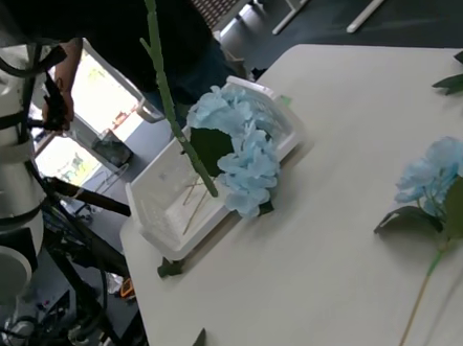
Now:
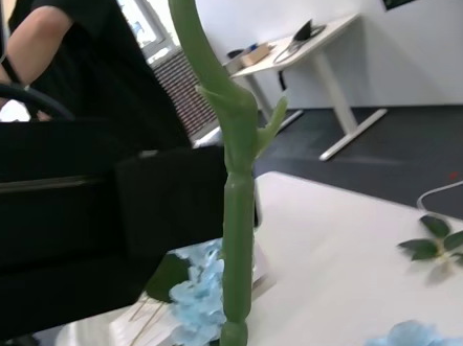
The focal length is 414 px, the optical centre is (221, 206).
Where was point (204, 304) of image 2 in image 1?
[250, 170]
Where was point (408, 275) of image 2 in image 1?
[443, 112]
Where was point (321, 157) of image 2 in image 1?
[348, 29]
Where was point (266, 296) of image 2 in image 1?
[305, 160]
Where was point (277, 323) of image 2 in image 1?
[320, 179]
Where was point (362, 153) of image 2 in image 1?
[393, 16]
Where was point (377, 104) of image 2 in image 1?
out of view
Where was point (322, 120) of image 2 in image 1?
out of view
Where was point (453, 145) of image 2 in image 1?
out of view
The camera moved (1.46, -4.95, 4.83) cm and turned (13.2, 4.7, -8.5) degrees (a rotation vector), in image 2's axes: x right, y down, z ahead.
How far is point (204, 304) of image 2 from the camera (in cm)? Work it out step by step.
In image 1: (250, 170)
Lens distortion: small
Without the rotation = (250, 170) rotated by (-13.2, -4.7, 8.5) degrees = (214, 268)
Parallax in y = 268 − 304 = -36 px
Pixels from centre = 268 − 206 = 62 px
Depth = (focal length × move down − pixels from centre × move ahead) ÷ parallax = (414 × (-4.95) − 62 × 4.83) ÷ (-36) = (-2049.3 − 299.46) ÷ (-36) = -2348.76 ÷ (-36) = 65.2 cm
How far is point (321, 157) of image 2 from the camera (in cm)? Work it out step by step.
In image 1: (348, 29)
Lens distortion: small
Without the rotation = (348, 29) rotated by (-13.2, -4.7, 8.5) degrees = (321, 152)
Parallax in y = 152 − 157 = -5 px, too small to triangulate
Estimated depth ≈ 281.8 cm
